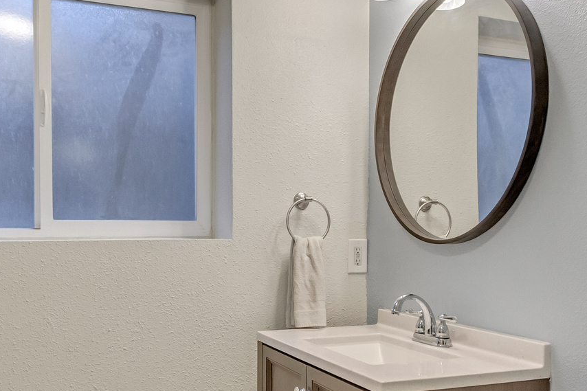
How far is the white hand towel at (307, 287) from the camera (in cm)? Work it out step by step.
Edges: (309, 236), (308, 327)
Actual size ≈ 28.1 cm
Size in pixels = √((309 - 308)² + (327 - 236)²) = 91 px
Focal length ≈ 660 px
Depth = focal length × actual size / size in pixels = 660 × 28.1 / 91 = 203.8 cm
